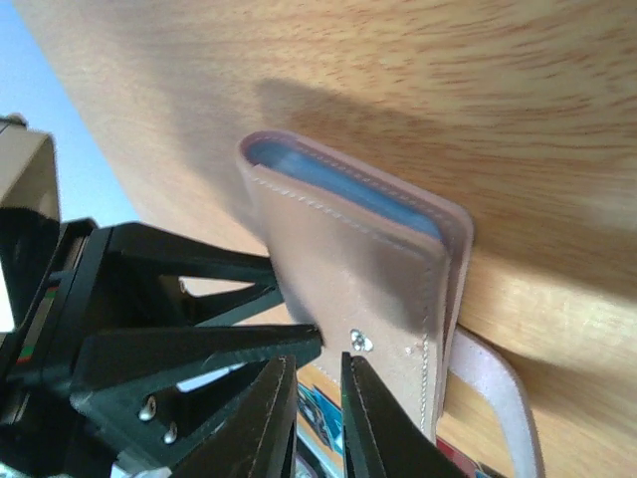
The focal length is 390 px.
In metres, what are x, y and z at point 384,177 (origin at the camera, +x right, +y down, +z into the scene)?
(0.017, -0.014, 0.097)

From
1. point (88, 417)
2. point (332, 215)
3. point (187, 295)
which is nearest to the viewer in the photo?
point (332, 215)

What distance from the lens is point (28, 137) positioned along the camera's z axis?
105 mm

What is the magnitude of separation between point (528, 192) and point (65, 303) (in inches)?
5.63

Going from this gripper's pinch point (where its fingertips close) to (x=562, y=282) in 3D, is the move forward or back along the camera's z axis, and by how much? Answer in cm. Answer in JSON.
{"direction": "back", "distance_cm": 2.1}

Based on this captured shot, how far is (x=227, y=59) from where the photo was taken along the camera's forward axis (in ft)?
0.419

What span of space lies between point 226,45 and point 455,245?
0.308ft

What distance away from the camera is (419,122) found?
0.081 metres

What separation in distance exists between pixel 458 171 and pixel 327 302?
0.061 metres

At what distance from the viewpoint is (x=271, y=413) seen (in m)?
0.066

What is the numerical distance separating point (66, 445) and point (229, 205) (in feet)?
0.407

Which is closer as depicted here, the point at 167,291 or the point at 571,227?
the point at 571,227

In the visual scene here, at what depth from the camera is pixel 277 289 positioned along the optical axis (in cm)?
17.3

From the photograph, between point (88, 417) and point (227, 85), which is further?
point (227, 85)

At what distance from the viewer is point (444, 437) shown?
0.509ft

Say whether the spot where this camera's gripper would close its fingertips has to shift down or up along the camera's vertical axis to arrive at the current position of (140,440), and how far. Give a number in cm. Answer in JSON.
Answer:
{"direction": "down", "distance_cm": 3.7}

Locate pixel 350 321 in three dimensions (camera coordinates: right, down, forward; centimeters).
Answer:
(1.1, 2.6, 11.8)

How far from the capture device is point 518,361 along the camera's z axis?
97mm

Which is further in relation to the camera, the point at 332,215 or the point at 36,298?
the point at 36,298

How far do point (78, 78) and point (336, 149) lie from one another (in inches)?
13.90

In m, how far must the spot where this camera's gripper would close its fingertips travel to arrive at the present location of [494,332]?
0.045

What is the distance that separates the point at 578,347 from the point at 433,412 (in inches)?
1.95

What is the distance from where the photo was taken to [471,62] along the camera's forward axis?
6.5 centimetres

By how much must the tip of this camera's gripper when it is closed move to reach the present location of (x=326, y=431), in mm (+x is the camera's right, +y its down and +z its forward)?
(9, 128, 228)

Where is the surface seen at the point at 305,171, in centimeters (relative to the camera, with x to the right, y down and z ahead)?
(-0.3, -1.8, 10.9)

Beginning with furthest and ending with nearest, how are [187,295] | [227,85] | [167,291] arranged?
1. [187,295]
2. [167,291]
3. [227,85]

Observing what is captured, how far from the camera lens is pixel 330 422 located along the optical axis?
0.290 m
